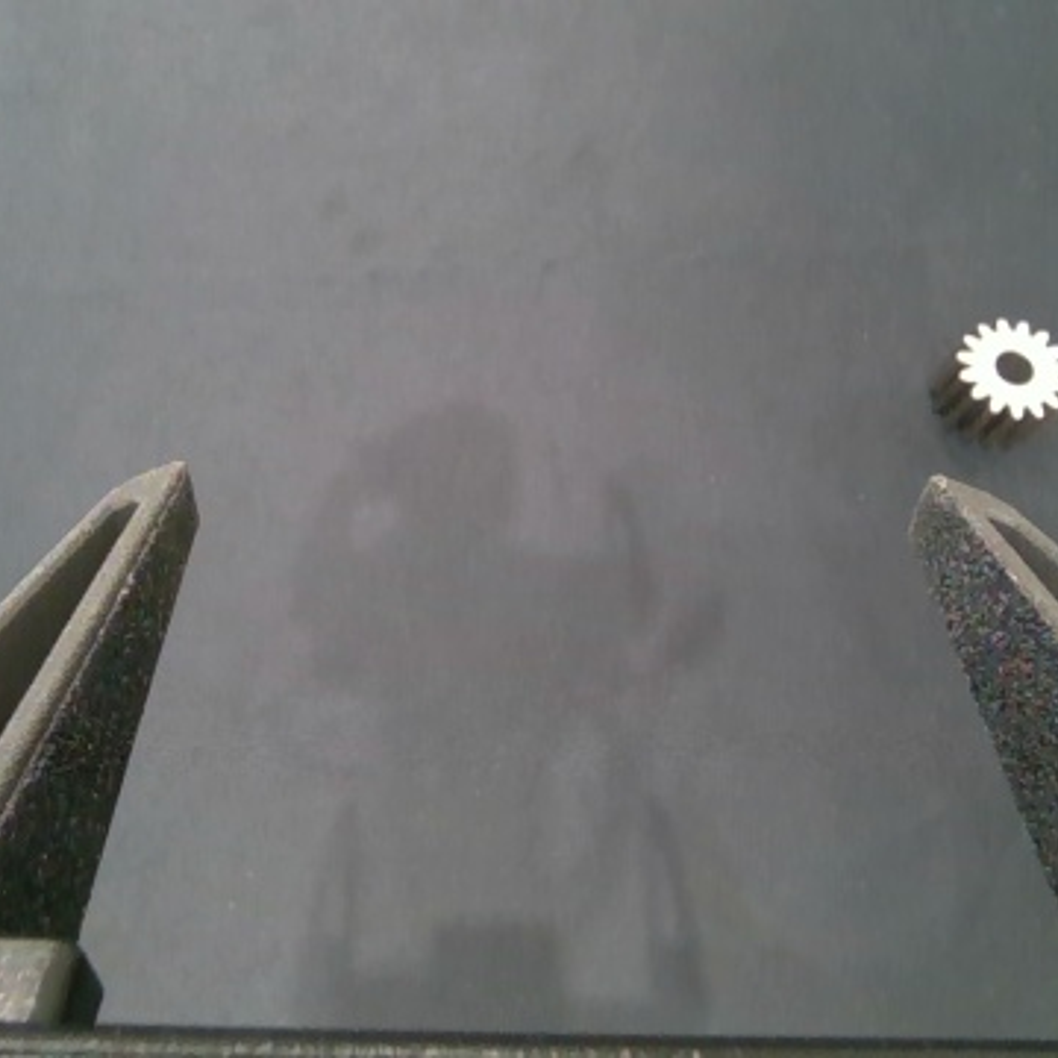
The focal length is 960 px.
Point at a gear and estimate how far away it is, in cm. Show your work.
Pixel: (1000, 386)
Edges: (970, 433), (1041, 332)
Apparent span = √((1041 - 970)² + (433 - 332)²) = 123 px
Real span ≈ 4.6 cm
Depth = focal length · real span / apparent span = 960 · 4.6 / 123 = 35.9 cm
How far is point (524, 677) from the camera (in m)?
0.348
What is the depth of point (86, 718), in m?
0.088
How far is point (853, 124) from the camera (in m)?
0.433
